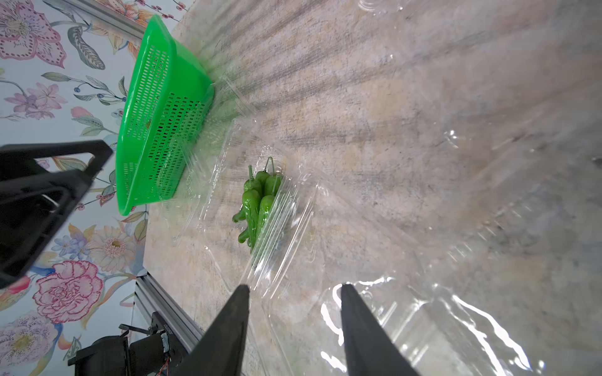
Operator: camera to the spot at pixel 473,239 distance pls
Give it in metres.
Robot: approximately 0.148 metres
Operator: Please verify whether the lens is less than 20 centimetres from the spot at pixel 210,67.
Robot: no
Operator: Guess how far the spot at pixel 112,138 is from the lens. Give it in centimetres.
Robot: approximately 64.0 centimetres
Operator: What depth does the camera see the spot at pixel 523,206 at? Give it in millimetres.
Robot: approximately 134 millimetres
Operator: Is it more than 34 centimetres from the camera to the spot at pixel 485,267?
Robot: no
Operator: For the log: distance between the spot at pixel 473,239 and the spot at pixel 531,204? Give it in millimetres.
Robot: approximately 37 millimetres
